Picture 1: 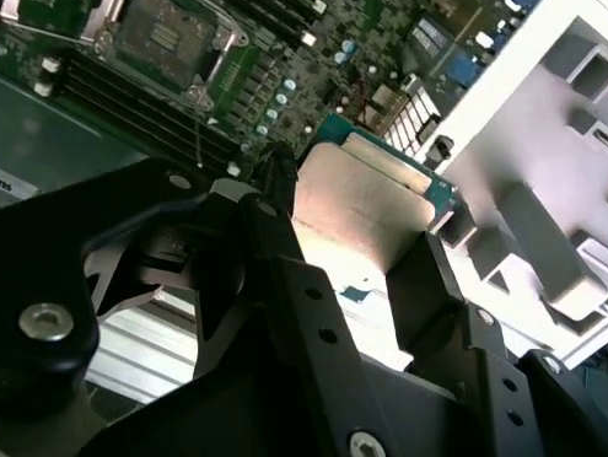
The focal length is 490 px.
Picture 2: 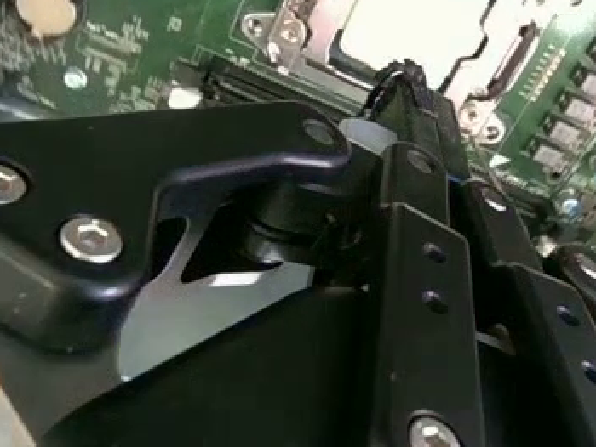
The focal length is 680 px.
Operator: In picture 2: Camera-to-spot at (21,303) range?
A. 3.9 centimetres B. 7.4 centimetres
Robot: B
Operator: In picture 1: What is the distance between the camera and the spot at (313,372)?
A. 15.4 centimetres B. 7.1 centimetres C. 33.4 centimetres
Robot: B
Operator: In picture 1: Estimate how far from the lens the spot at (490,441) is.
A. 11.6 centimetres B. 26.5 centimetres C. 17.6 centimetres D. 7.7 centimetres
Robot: D
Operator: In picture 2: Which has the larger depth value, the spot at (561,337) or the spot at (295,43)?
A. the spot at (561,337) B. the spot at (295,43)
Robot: B
